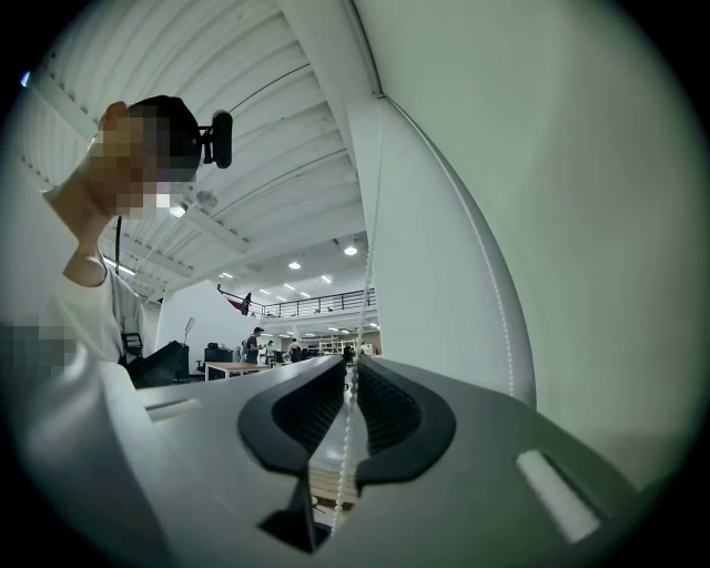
Prompt: Measure the straight-line distance from point (x=294, y=156) to point (x=223, y=209).
A) 41.4 in
B) 22.3 in
Response: A

Prompt: Compute the depth of point (x=294, y=156) in camera coordinates.
A) 24.5 in
B) 45.5 in
Response: B

Prompt: Which one is more in the foreground, point (x=276, y=237) or point (x=317, y=414)?
A) point (x=317, y=414)
B) point (x=276, y=237)
Response: A

Prompt: Camera distance of point (x=295, y=148)?
A) 42.7 in
B) 24.3 in
C) 75.3 in
Response: A

